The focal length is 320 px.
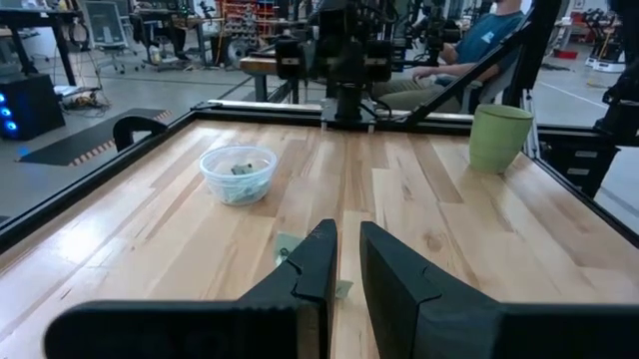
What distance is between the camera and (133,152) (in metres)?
0.55

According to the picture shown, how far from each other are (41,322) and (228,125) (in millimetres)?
532

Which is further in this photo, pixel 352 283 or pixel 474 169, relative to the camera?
pixel 474 169

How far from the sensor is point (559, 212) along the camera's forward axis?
0.45 m

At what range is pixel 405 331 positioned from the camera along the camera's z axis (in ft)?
0.21

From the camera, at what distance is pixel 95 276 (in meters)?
0.32

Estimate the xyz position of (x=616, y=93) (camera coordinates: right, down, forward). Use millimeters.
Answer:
(592, -179, 643)

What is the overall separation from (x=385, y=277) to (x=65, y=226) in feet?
1.46

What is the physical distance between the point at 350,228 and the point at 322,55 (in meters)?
0.27

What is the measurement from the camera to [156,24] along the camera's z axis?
4301 mm

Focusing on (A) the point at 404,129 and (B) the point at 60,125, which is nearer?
(A) the point at 404,129

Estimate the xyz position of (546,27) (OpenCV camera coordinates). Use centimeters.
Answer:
(44.9, -31.0, 63.9)

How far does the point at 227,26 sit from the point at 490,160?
4.33 metres

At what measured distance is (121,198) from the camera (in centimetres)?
44.2

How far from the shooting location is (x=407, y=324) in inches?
2.53

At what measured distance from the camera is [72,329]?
1.40 inches

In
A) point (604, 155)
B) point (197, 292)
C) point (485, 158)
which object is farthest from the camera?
point (604, 155)

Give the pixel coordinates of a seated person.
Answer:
[469,55]
